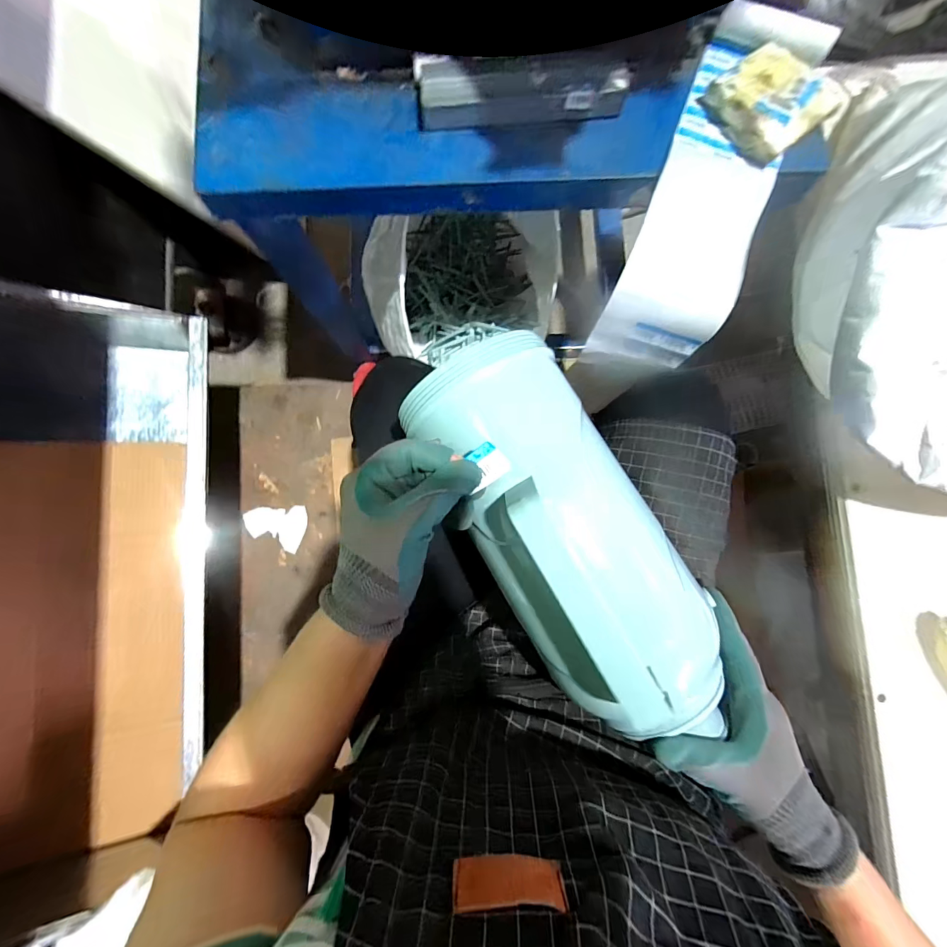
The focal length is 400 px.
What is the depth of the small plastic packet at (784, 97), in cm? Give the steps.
Edges: (738, 153), (833, 80)
Real size ~ 12.0 cm
Size in the image = sqrt((833 - 738)**2 + (153 - 80)**2) = 120 px
Distance = focal length * real size / size in the image = 400 * 12.0 / 120 = 40.0 cm
